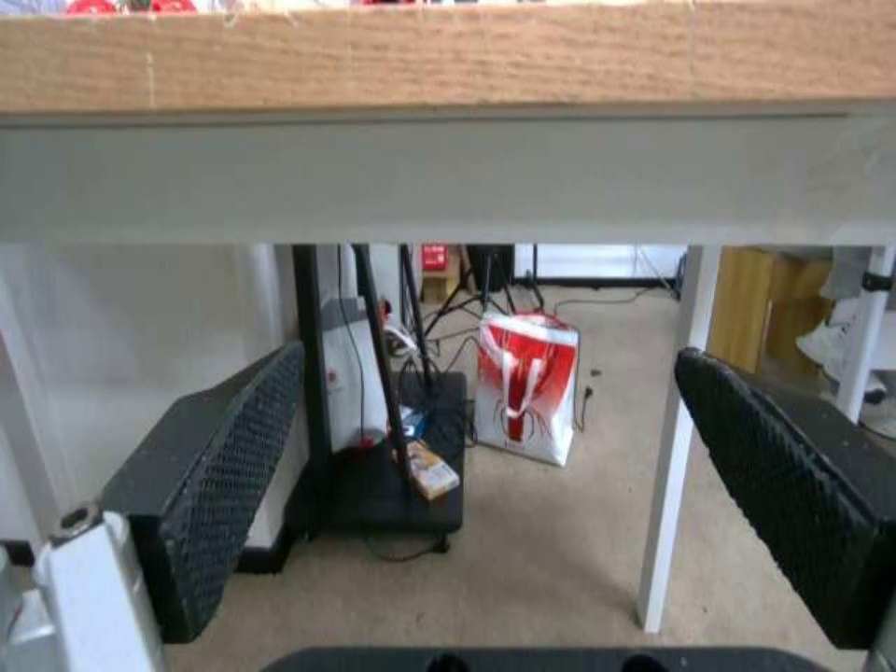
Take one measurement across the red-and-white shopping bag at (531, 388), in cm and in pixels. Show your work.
Real size ≈ 28.0 cm
Edges: (477, 385), (574, 391)
Apparent size = √((574 - 477)² + (391 - 385)²) = 97 px
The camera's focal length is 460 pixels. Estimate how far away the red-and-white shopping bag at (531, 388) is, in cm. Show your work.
Distance = focal length × real size / apparent size = 460 × 28.0 / 97 = 132.8 cm
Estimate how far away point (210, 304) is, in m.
0.85
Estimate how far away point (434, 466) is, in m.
1.15
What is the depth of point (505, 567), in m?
1.01
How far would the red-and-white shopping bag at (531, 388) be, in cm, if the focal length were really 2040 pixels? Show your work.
Distance = focal length × real size / apparent size = 2040 × 28.0 / 97 = 588.9 cm
